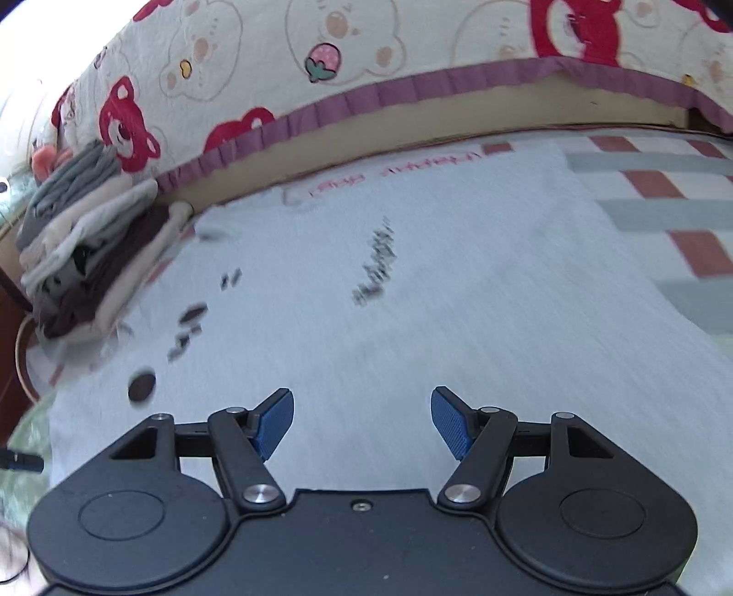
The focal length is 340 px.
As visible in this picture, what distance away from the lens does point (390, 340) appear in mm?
261

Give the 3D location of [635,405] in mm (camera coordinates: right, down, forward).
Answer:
(166, 53, 153)

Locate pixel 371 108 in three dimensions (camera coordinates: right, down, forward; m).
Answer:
(0.018, -0.345, 0.493)

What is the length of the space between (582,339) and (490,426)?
0.536ft

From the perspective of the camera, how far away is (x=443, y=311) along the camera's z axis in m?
0.260

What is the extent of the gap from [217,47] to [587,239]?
2.118ft

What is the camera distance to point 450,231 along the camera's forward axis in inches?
12.87

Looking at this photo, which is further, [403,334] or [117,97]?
[117,97]

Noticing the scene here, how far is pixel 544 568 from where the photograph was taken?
3.5 cm

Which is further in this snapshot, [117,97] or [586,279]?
[117,97]

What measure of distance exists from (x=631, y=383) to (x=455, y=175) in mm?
335

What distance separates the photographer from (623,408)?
156mm

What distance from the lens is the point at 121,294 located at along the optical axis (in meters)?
0.536

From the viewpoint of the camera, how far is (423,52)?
402 mm

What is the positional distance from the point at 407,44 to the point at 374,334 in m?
0.451

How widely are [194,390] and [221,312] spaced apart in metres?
0.108

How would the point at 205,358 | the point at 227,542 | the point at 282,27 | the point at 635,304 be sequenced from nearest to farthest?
the point at 227,542, the point at 635,304, the point at 205,358, the point at 282,27

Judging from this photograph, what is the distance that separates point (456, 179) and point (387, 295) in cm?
20.8

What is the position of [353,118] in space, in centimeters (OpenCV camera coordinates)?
(-1.2, -33.7, 51.5)

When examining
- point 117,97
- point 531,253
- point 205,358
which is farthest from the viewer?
point 117,97

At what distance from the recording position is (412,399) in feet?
0.723

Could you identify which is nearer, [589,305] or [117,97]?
[589,305]

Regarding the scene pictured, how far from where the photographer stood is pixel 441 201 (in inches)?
14.59
